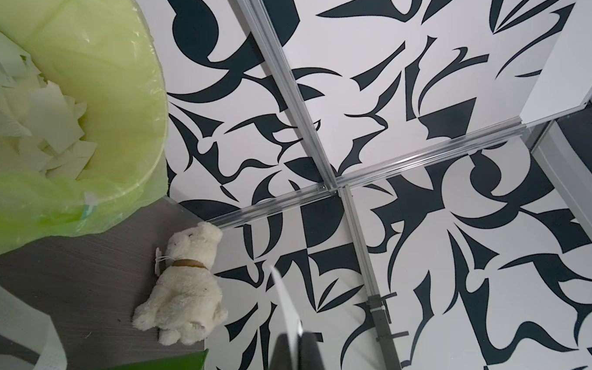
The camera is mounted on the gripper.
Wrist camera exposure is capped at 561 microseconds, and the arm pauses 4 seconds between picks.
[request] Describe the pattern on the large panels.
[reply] They have bold, dark curving and angular abstract shapes on a white background.
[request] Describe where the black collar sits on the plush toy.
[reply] The band around the plush toy's neck is brown, not black.
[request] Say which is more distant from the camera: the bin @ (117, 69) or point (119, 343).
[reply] point (119, 343)
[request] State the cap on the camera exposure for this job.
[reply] 561 microseconds
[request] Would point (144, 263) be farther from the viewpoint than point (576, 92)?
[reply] nope
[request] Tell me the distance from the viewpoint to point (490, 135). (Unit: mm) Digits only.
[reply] 809
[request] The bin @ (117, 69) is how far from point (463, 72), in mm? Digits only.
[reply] 642
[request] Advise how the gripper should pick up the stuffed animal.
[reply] Grip its body gently.
